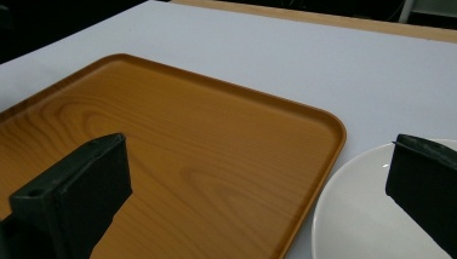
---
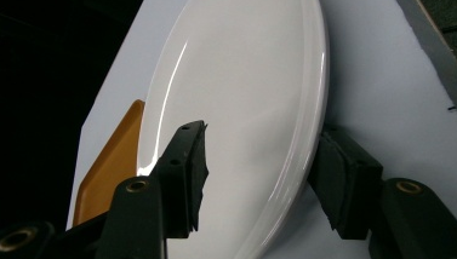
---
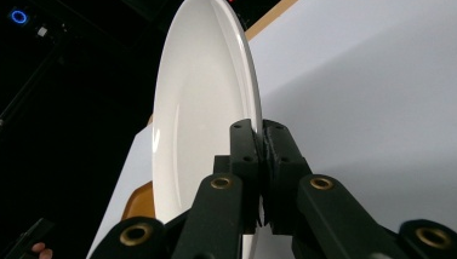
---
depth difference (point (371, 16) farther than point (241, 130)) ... 17.5 cm
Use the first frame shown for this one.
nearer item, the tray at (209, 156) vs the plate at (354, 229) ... The plate
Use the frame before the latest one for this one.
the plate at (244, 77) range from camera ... 15.1 cm
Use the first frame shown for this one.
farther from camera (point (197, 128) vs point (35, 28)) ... Point (35, 28)
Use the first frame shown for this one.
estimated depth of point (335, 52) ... 36.5 cm
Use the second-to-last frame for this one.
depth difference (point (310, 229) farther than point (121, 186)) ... 3.8 cm
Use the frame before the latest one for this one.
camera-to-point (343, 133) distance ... 9.2 cm
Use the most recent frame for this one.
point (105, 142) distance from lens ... 141.3 cm
